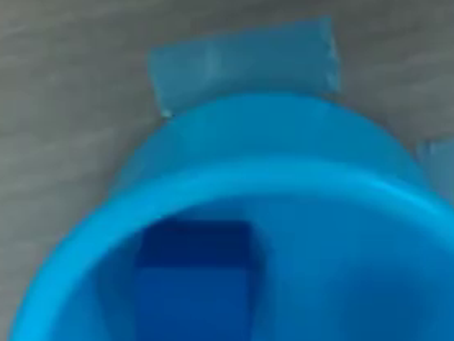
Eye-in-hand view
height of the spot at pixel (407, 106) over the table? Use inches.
It's 0.0 inches up.

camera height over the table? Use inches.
It's 9.1 inches up.

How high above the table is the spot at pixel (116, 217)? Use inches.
Its height is 2.9 inches.

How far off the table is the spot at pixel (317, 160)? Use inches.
It's 2.9 inches up.

